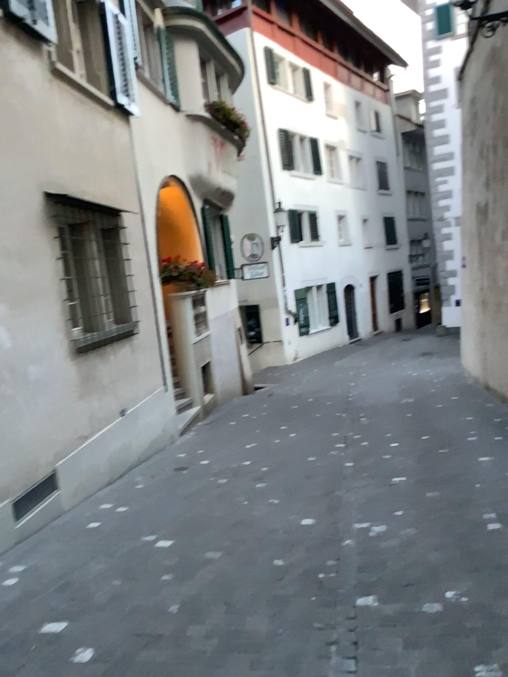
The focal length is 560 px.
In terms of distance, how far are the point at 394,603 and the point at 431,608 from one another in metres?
0.18

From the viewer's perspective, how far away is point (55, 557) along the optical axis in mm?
3727

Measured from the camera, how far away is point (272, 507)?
455cm

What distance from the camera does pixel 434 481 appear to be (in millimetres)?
4750

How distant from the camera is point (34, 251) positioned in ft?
15.5

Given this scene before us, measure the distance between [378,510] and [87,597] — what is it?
7.20 feet

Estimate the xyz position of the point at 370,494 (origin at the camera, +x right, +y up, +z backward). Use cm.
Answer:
(98, -136, -466)

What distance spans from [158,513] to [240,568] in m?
1.35

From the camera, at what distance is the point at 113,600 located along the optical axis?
10.0ft

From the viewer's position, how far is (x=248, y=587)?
3.13 metres

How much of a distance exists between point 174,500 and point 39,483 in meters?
1.13

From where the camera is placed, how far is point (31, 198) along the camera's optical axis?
4.69 metres

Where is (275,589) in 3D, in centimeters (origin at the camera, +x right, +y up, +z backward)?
(12, -143, -309)

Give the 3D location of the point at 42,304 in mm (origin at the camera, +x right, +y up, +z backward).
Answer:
(-1803, 231, -4797)

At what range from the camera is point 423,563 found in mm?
3232

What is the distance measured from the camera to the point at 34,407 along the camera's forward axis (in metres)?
4.54
